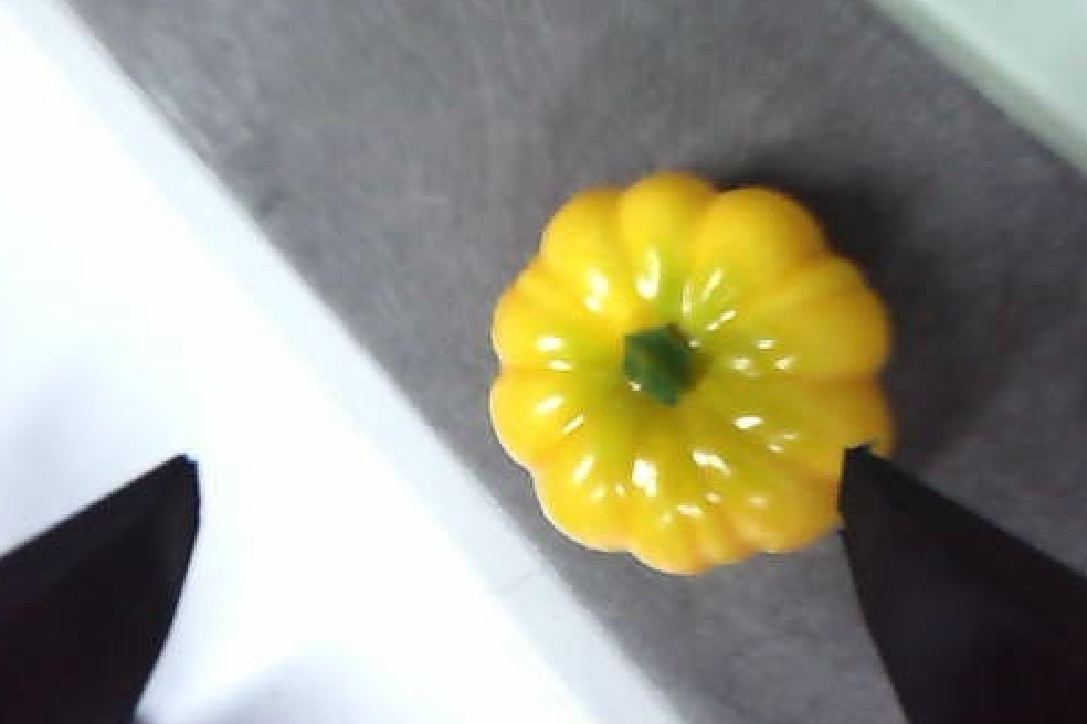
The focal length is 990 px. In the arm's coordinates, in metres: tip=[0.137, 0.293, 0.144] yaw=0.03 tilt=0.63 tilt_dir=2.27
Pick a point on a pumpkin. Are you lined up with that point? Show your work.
Pumpkin: pixel (690, 369)
Where the gripper would land if lowered straight down: (669, 443)
Offset right in the image ≈ 0.003 m
Offset up in the image ≈ 0.014 m
Image right, in the arm's axes = (cos(yaw), sin(yaw)) = (cos(0.03), sin(0.03)) = (1.000, 0.030)
Image up, in the arm's axes = (-sin(yaw), cos(yaw)) = (-0.030, 1.000)
Move = offset right × image right + offset up × image up = 0.003 × (1.000, 0.030) + 0.014 × (-0.030, 1.000) = (0.003, 0.014) m
Goal = tip + move = (0.137, 0.293) + (0.003, 0.014) = (0.140, 0.307) m
Distance to move = √(0.003² + 0.014²) = 0.014 m
Lined up (within 0.02 m)? 0.014 < 0.02, so yes
